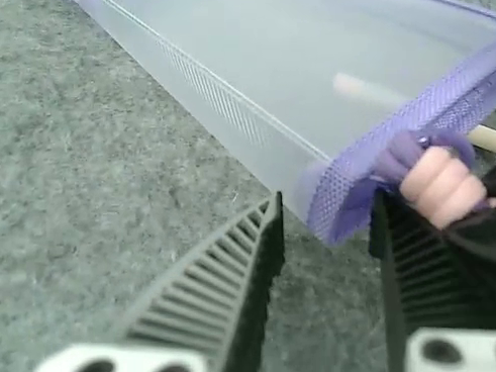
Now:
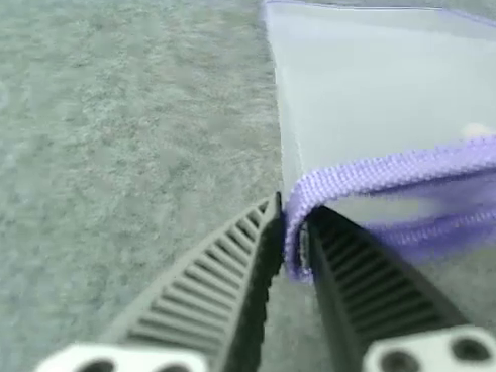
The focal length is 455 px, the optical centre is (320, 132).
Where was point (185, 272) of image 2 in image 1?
on the gripper
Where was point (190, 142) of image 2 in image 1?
[40, 96]
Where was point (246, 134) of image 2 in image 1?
[108, 87]
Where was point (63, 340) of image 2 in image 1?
out of view
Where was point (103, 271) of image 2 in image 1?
out of view
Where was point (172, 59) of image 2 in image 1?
[16, 3]
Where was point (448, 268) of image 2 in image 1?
hidden
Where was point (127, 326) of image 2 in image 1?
on the gripper
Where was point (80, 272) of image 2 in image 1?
out of view
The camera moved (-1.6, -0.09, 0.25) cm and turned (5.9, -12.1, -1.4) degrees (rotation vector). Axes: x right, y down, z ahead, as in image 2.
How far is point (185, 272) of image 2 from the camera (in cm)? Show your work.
In image 1: it moves with the camera, so can't triangulate
Estimated depth: about 9.4 cm
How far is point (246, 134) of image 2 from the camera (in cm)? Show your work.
In image 1: (108, 87)
Lens distortion: small
Corrected for the turn = (108, 87) rotated by (-5.9, 12.1, 1.4) degrees = (217, 132)
Parallax in x = 217 - 246 = -29 px
Pixels from centre = 217 - 320 = -103 px
Depth = (focal length * move right - pixels from centre * move ahead) / parallax = (455 * (-1.6) - (-103) * 0.25) / (-29) = (-728 - (-25.75)) / (-29) = -702.25 / (-29) = 24.2 cm
